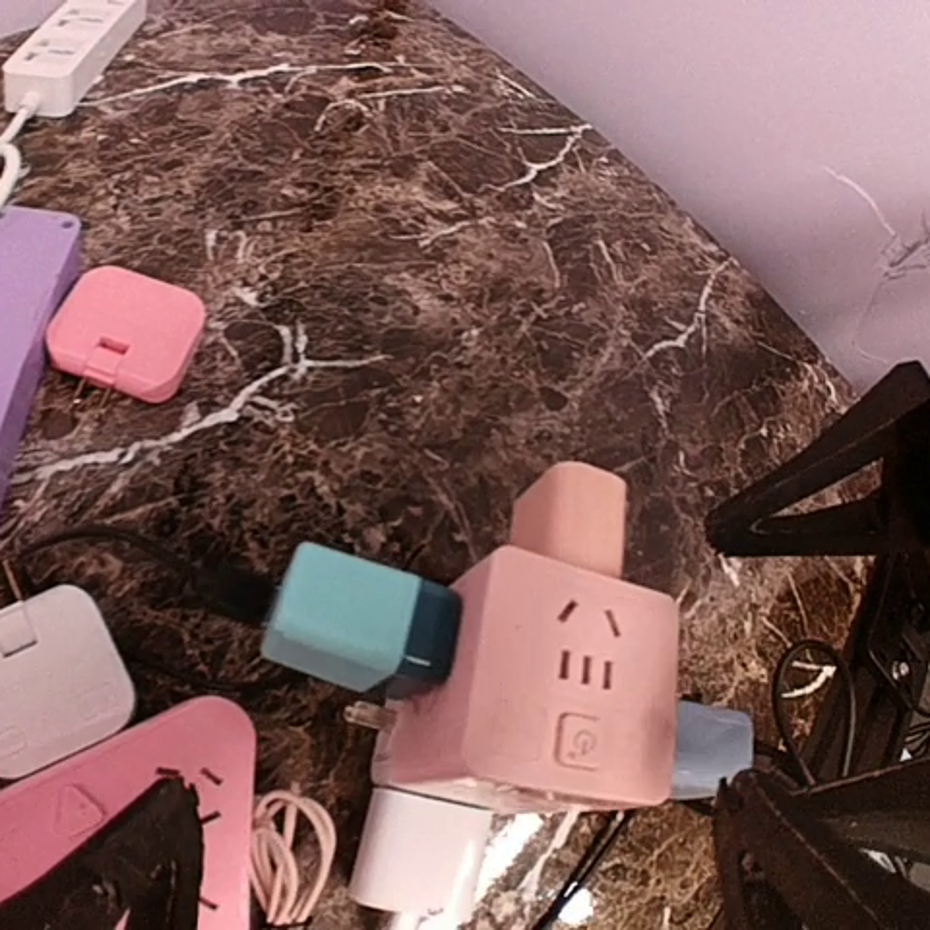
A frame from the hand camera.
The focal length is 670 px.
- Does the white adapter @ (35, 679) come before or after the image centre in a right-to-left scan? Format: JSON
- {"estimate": "after"}
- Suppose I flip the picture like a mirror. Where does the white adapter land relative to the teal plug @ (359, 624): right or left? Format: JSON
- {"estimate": "right"}
